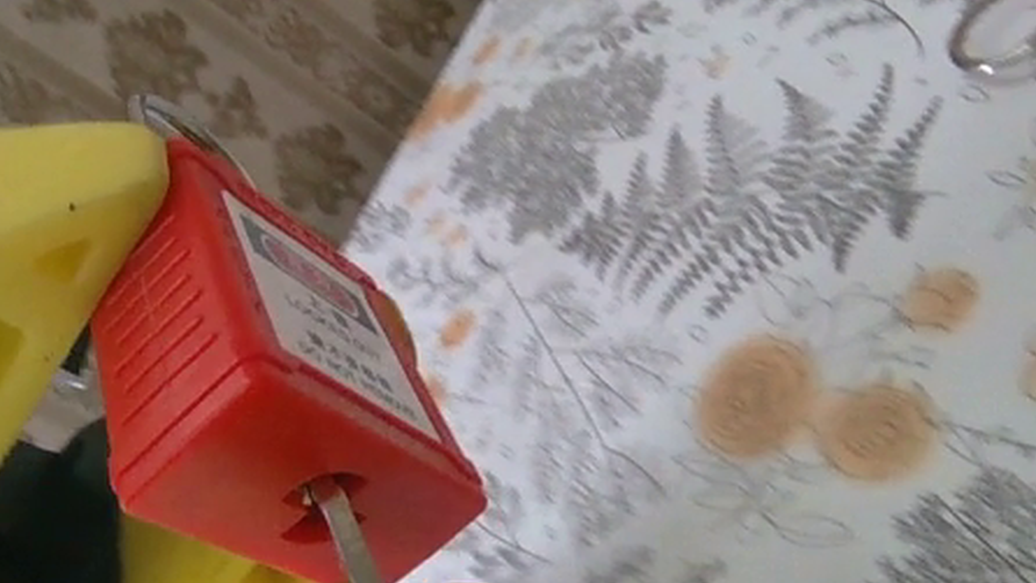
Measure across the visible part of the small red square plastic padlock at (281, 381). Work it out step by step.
Real size ≈ 4.5 cm
Opposite edges: (100, 302), (470, 464)
Apparent size = √((470 − 100)² + (464 − 302)²) = 404 px
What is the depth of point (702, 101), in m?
0.367
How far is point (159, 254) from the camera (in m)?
0.098
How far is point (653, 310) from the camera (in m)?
0.327
